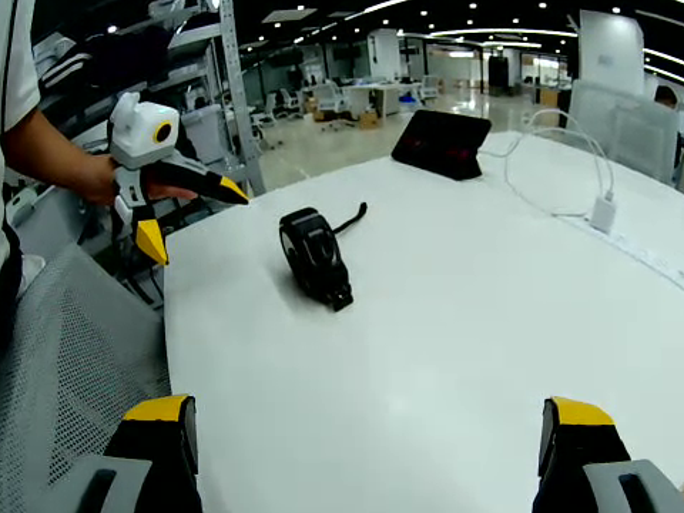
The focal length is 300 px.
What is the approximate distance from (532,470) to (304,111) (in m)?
5.81

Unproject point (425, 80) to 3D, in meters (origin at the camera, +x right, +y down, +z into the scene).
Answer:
(1.442, -3.187, 4.633)

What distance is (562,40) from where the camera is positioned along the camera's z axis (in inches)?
133.41

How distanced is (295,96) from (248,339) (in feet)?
19.01

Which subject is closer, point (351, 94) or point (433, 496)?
point (433, 496)

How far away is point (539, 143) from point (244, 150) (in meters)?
0.99

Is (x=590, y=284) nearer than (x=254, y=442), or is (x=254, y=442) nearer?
(x=254, y=442)

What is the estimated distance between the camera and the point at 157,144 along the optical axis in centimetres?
27.7

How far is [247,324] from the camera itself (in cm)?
30.7

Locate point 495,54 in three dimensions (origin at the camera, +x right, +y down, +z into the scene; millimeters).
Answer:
(2949, -4047, 4446)

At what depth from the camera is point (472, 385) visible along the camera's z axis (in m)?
0.21

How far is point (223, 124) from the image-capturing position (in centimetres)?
114.3

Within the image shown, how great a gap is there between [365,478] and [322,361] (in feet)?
0.37

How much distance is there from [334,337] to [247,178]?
930 millimetres

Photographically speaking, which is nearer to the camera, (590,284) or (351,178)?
(590,284)

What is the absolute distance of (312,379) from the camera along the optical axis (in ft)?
0.79

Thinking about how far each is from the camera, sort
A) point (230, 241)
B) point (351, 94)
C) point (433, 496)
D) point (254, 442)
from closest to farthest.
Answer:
point (433, 496)
point (254, 442)
point (230, 241)
point (351, 94)

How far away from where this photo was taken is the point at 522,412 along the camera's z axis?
0.18 metres

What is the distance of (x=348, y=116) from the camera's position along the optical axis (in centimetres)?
456.3

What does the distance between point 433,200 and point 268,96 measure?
220.16 inches

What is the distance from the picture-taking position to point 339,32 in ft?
15.78

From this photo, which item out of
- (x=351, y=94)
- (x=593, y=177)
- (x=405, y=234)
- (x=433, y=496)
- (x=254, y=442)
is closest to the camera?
(x=433, y=496)

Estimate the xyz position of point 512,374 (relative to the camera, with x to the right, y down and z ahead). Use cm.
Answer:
(13.9, 9.9, 20.8)
